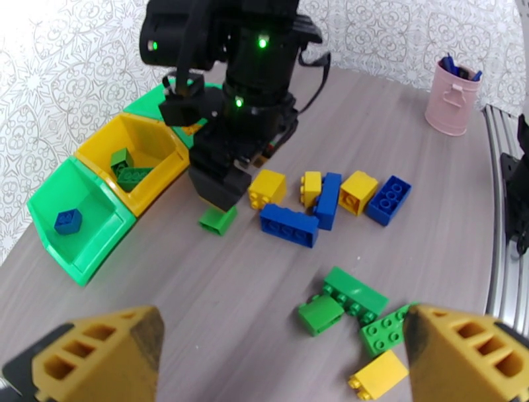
Starting a slow downward pan at the top of the picture, which would a viewer see before the other: the blue brick at <289, 225> or the green brick at <318, 315>? The blue brick.
Compared with the yellow square brick at <267, 189>, does the green brick at <318, 315> need the focus ring turned more toward infinity? No.
